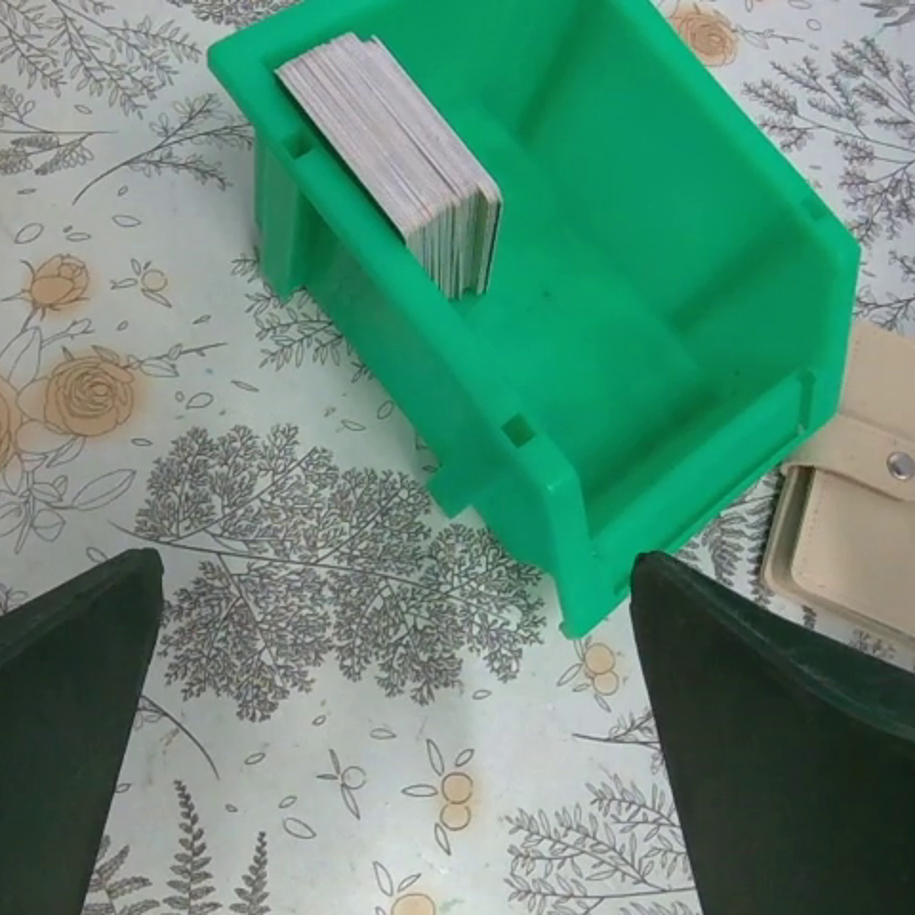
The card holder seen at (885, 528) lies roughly 21 cm from the fingertips.
